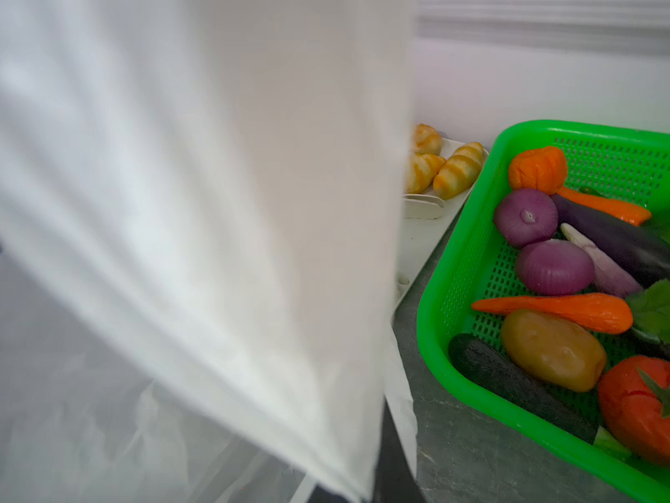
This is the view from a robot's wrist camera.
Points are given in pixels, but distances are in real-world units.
Prompt: what is distance between the spot at pixel (339,452) and the spot at pixel (465,164)
Response: 457 mm

Prompt: what is distance between the spot at pixel (621,459) and the spot at pixel (586,385)
Response: 58 mm

Prompt: what is distance between the spot at pixel (485,146) and the spot at pixel (586,89)
Response: 162 mm

Prompt: I want to know how far the spot at pixel (621,459) is from the camera.
Response: 221 mm

Prompt: In this image, which is closer: the spot at pixel (465,164) or the spot at pixel (434,472)?
Response: The spot at pixel (434,472)

Prompt: quick q: the spot at pixel (586,89) farther from cam than the spot at pixel (339,452)? Reply YES or NO.
Response: YES

Prompt: Which lies at the greater depth: the spot at pixel (586,385) or the spot at pixel (485,146)?
Response: The spot at pixel (485,146)

